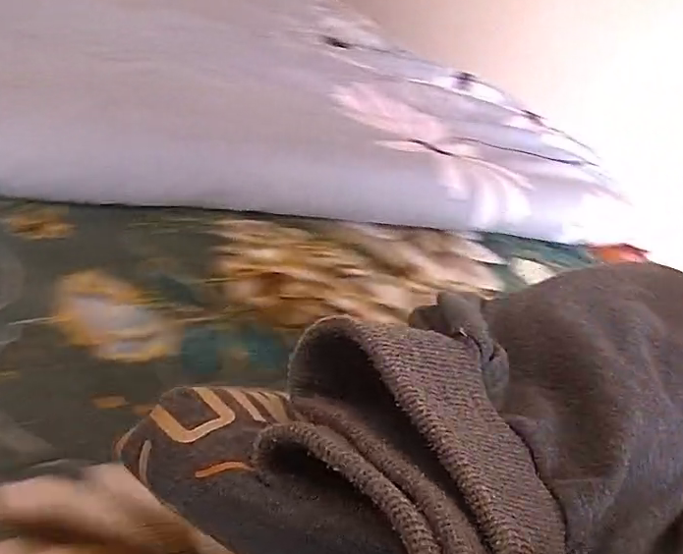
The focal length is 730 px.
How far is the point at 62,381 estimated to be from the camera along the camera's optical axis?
344mm

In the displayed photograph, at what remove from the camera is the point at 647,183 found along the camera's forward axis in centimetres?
206.2

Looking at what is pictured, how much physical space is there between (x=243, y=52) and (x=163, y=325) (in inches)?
17.53

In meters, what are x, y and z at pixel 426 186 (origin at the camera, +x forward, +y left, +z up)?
(0.683, -0.077, 0.085)

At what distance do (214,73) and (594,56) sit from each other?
191.5 cm

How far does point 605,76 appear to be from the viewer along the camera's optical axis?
2224 mm

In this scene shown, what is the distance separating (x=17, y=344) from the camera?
0.35 metres

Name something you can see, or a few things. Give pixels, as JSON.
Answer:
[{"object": "grey garment", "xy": [622, 420]}]

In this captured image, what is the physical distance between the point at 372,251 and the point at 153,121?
216 mm

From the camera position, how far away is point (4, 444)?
295mm

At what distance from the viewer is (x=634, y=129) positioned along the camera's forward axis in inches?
83.48

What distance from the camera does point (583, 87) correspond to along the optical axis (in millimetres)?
2291

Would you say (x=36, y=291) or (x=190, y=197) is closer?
(x=36, y=291)

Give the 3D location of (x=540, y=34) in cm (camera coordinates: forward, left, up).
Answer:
(245.5, -66.2, 87.9)

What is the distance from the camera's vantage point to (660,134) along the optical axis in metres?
2.04

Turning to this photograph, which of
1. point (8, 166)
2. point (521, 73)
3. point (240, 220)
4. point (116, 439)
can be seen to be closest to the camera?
point (116, 439)

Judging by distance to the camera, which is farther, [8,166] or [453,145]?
[453,145]

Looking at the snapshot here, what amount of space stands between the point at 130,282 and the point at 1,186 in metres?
0.12
